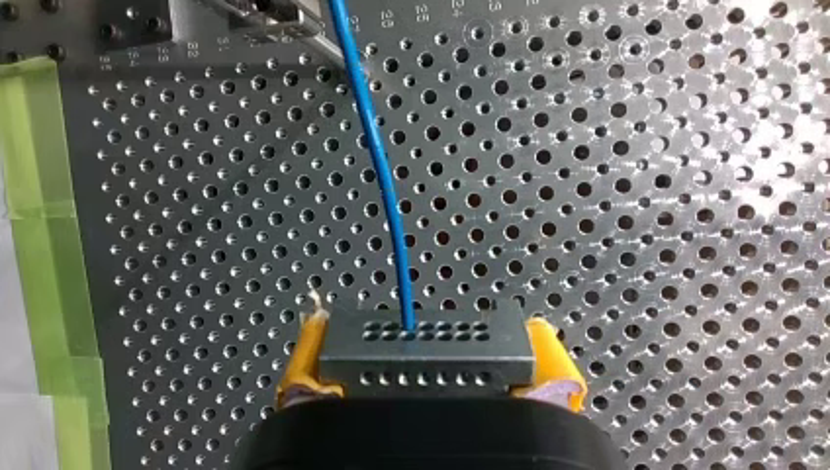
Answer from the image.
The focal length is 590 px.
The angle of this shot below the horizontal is 78°.
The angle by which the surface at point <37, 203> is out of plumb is 90°.
